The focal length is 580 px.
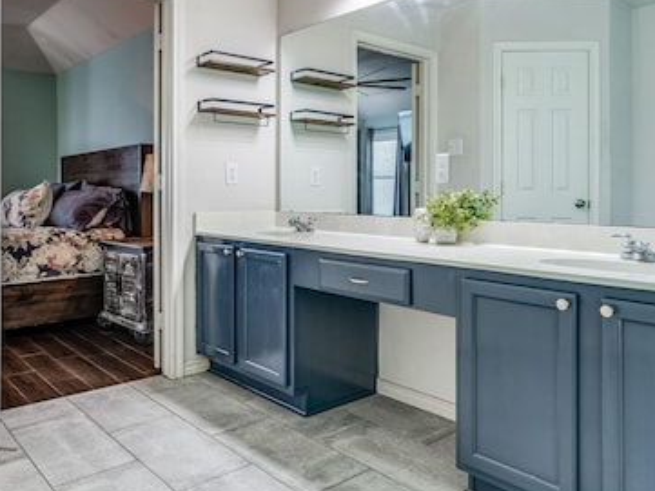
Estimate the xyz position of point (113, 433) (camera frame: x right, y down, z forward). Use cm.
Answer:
(-89, 78, 245)

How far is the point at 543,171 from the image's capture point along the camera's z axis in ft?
7.41

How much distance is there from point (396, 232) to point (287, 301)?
2.17 feet

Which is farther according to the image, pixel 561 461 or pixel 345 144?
pixel 345 144

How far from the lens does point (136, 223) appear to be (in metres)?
4.78

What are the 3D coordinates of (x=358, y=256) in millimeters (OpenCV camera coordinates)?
(118, 37, 2282)

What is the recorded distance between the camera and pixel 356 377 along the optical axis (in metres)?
2.89

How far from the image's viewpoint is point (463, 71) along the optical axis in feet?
8.14

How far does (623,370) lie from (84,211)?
4029mm

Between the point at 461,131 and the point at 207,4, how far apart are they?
63.5 inches

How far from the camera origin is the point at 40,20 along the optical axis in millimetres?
5362

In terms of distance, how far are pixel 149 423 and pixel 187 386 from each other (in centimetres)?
48

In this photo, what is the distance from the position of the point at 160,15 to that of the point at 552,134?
2140 millimetres

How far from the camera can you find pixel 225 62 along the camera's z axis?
306 cm

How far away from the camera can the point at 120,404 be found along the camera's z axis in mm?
2780

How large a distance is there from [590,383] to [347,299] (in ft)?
4.45

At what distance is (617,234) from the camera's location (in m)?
2.06

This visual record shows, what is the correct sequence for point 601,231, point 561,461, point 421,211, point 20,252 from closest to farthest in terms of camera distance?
point 561,461, point 601,231, point 421,211, point 20,252

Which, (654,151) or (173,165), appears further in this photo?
(173,165)

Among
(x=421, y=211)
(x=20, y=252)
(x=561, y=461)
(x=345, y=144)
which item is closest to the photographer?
(x=561, y=461)

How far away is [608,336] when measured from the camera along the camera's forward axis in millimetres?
1568

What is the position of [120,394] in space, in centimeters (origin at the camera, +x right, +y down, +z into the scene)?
(-104, 74, 293)

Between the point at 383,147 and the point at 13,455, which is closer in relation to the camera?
the point at 13,455
